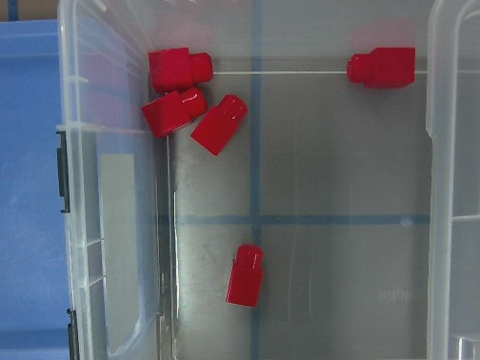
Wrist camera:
I'd like to know the width of the red block at pixel x=384, y=68. Measure in cm. Answer in JSON.

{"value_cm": 3.6}

Whats the length of the red block at pixel x=384, y=68
Measure in cm. Answer in JSON.

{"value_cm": 5.9}

